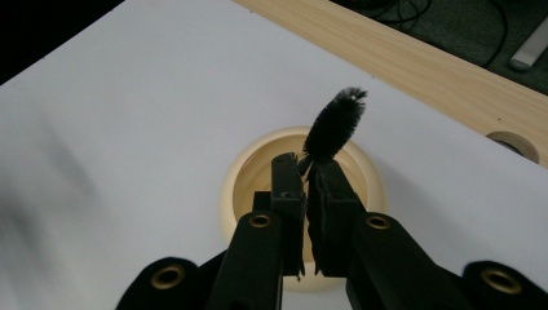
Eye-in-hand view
camera depth of point column 144, row 27 - 41.3 cm.
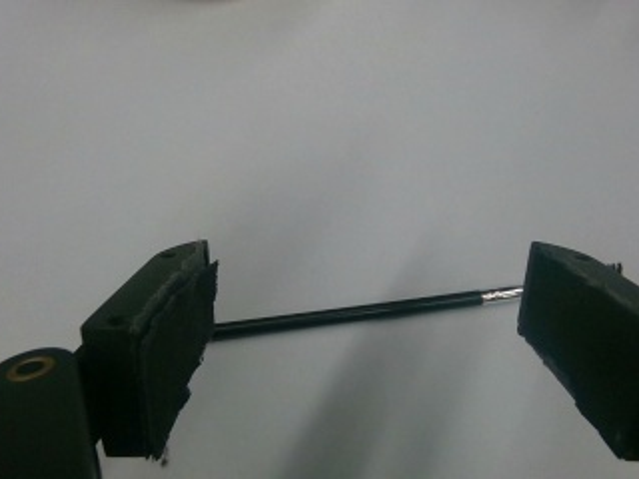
camera depth of point column 448, row 230 - 18.3 cm.
